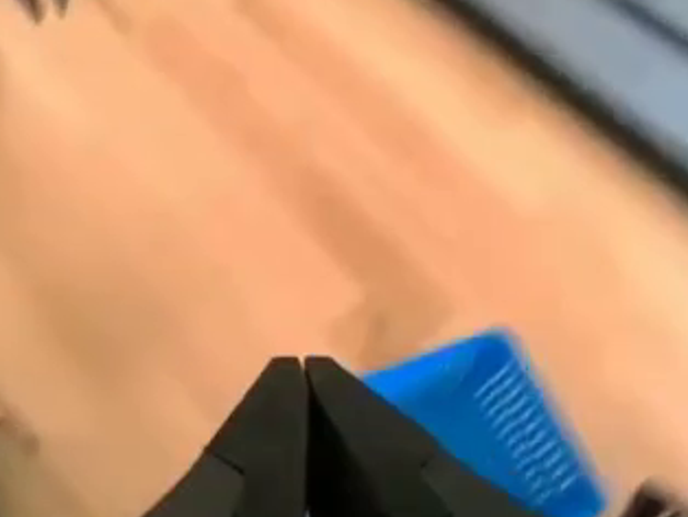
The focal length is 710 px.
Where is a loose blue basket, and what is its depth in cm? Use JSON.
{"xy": [487, 426], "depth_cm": 44.2}
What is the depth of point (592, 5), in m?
2.073
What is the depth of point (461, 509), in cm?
6.2
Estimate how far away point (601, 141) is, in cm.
56.8
